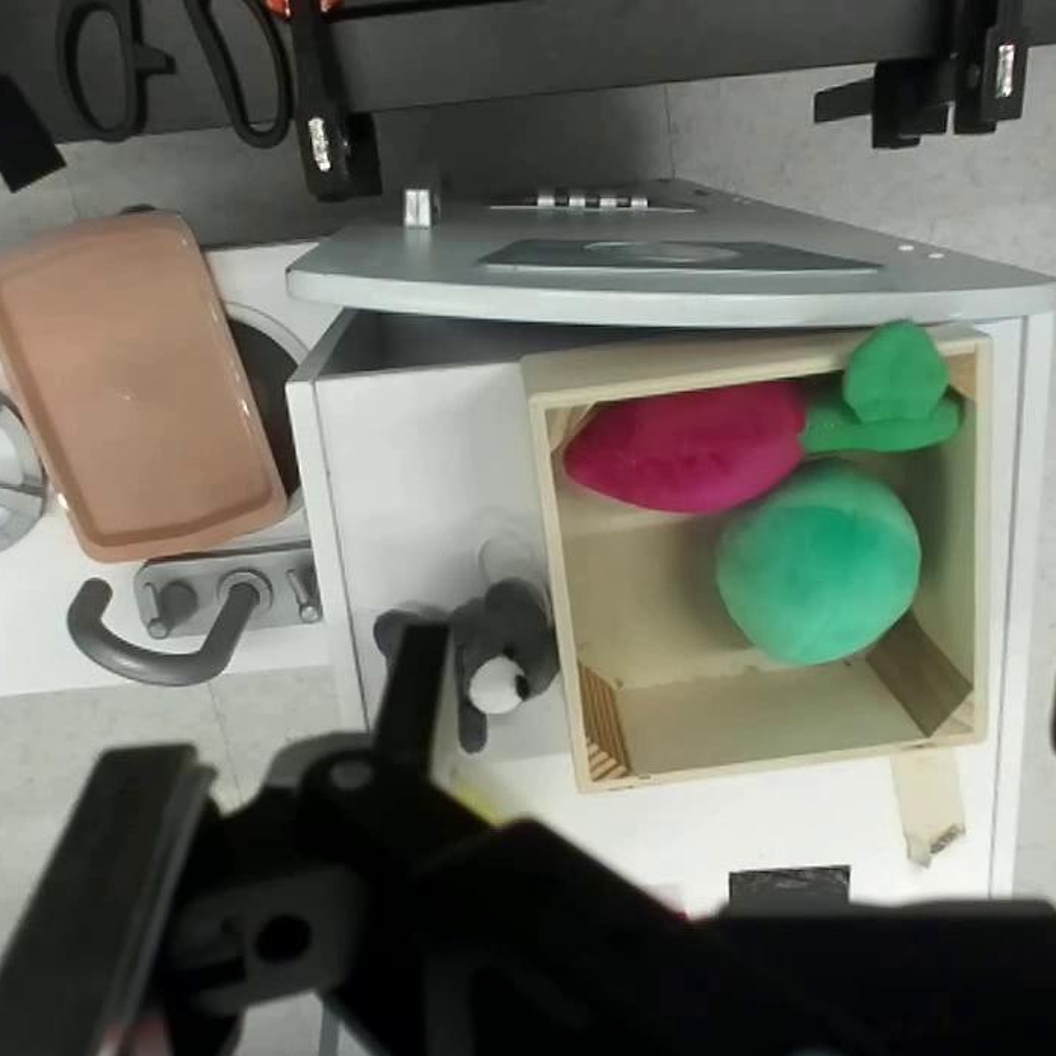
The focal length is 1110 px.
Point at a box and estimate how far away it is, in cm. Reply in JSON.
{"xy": [687, 705], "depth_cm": 39.9}
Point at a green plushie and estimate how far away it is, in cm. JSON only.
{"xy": [835, 433], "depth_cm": 33.6}
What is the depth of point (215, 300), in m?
0.731
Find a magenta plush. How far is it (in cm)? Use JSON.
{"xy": [687, 451], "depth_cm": 33.0}
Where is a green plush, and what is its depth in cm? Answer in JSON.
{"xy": [822, 546], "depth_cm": 33.6}
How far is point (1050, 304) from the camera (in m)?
0.355
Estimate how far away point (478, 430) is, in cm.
38.2
